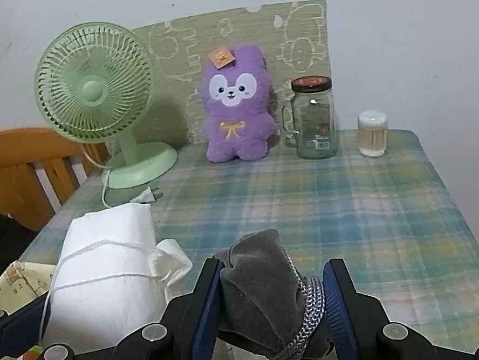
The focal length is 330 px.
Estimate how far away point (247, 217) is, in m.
0.488
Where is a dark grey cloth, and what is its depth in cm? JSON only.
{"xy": [262, 294], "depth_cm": 10.4}
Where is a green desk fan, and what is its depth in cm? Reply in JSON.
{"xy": [94, 75], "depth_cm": 46.2}
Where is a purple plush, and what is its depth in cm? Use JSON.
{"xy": [235, 92], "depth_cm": 59.5}
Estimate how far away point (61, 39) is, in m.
0.420
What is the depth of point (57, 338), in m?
0.113
